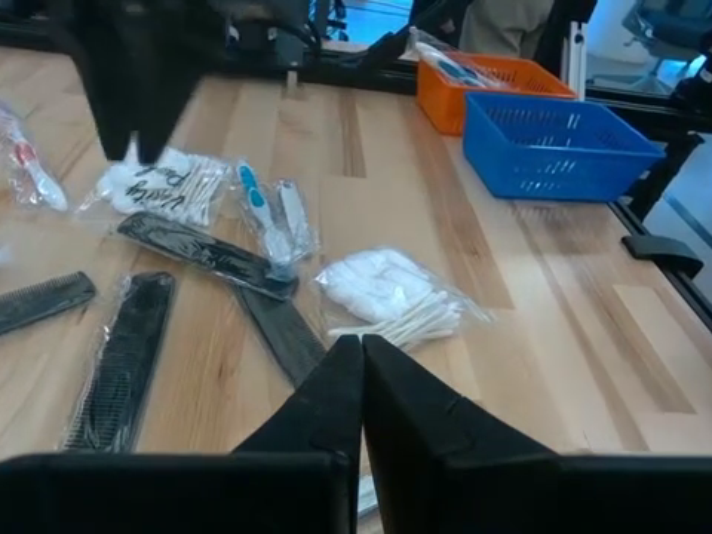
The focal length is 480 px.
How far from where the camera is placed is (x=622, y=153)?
1.406 feet

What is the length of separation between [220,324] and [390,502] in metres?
0.215

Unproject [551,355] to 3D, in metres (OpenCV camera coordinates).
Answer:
(0.120, 0.055, 0.306)

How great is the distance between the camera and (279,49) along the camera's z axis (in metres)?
0.576

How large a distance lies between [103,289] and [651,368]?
343 mm

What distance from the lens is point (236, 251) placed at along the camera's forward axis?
1.043 feet

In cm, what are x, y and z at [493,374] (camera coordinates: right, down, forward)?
(7.9, 6.3, 28.5)

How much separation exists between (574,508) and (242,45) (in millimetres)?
626

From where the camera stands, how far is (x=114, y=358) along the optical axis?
0.801 ft

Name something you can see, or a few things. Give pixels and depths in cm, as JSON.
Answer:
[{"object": "table", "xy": [499, 380], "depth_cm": 28.2}]

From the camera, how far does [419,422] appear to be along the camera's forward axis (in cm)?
6.6

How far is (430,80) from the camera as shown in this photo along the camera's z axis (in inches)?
21.18

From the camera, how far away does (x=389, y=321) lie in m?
0.281

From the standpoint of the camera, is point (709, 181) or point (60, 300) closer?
point (60, 300)

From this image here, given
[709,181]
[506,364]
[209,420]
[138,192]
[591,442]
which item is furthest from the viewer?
[709,181]

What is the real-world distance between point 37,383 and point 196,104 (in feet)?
1.170

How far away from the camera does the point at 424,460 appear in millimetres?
63

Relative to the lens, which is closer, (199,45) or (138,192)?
(199,45)
